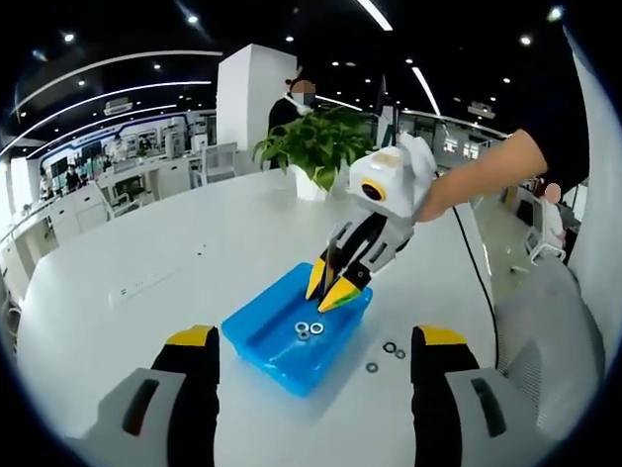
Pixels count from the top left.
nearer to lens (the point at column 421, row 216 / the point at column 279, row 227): point at column 421, row 216
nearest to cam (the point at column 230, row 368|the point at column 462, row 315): point at column 230, row 368
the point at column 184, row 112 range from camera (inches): 175.7
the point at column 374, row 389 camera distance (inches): 7.2
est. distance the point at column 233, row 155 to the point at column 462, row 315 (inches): 105.5
